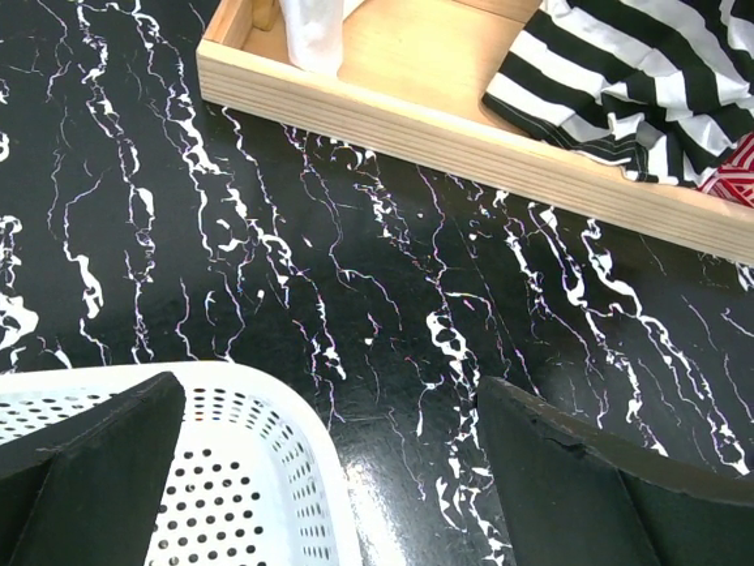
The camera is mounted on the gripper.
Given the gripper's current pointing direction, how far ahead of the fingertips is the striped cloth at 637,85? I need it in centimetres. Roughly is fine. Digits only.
32
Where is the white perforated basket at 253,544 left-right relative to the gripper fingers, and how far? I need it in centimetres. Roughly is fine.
left 5
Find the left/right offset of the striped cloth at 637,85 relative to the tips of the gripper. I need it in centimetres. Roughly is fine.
right 24
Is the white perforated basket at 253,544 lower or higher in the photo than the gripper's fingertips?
lower
